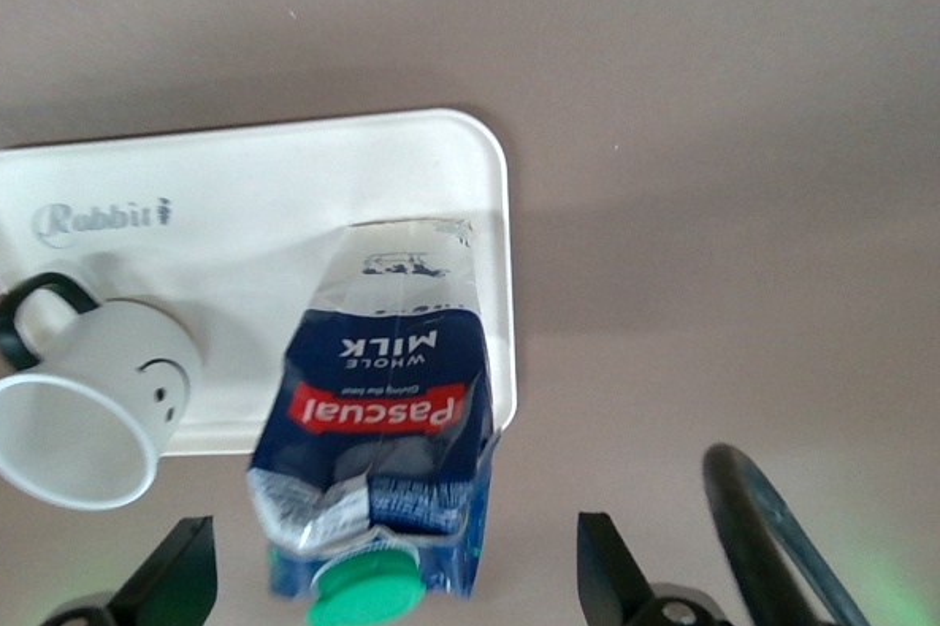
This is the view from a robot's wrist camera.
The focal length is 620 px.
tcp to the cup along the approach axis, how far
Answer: Moving straight along its axis, the tool tip reaches the level of the cup after 7.4 in.
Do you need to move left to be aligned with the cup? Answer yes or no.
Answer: yes
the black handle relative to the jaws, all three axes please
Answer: Relative to the gripper's fingertips, the black handle is positioned 8.2 in to the left, 1.1 in up and 6.0 in forward.
